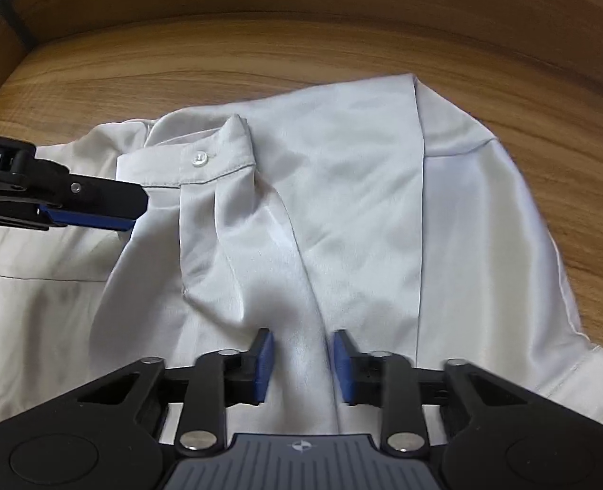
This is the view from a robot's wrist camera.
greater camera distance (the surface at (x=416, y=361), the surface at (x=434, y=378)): the surface at (x=416, y=361)
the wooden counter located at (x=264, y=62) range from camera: 26.7 centimetres
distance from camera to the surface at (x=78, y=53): 37.8 centimetres
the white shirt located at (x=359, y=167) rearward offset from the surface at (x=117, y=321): 3.1 centimetres
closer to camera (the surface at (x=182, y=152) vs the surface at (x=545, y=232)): the surface at (x=545, y=232)
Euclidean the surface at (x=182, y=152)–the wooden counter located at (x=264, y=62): 12.1 centimetres
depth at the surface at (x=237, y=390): 8.9 centimetres
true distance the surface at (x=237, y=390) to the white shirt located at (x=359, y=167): 14.2 centimetres
